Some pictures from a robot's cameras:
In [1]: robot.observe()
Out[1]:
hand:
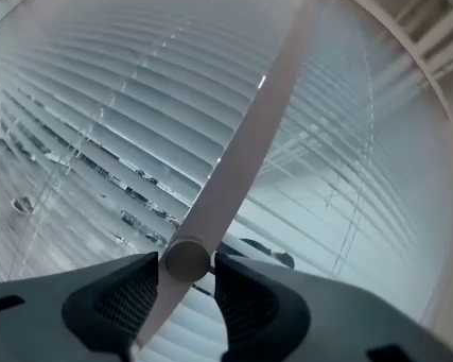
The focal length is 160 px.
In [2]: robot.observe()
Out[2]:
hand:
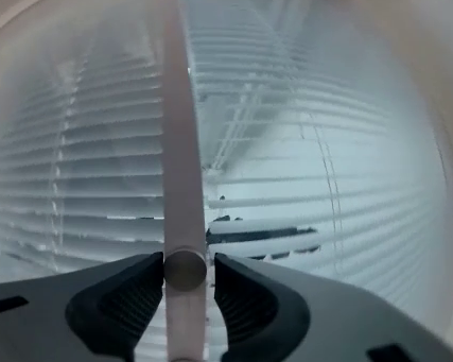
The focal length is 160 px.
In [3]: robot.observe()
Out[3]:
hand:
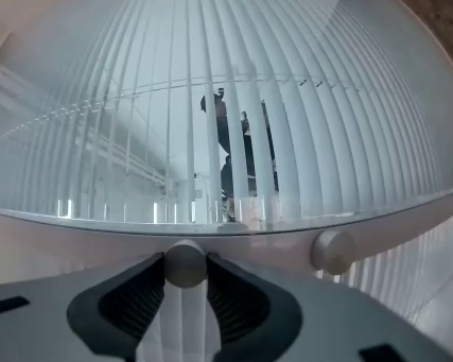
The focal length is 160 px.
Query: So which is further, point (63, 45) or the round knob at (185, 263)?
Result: It would be point (63, 45).
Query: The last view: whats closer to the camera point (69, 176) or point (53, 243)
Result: Going with point (53, 243).
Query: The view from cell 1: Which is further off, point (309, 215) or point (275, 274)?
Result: It's point (309, 215).
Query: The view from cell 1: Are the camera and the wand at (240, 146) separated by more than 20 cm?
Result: no
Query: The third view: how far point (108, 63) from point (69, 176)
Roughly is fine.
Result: ~16 cm
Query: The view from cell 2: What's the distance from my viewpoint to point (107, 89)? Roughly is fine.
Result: Its depth is about 15 cm.
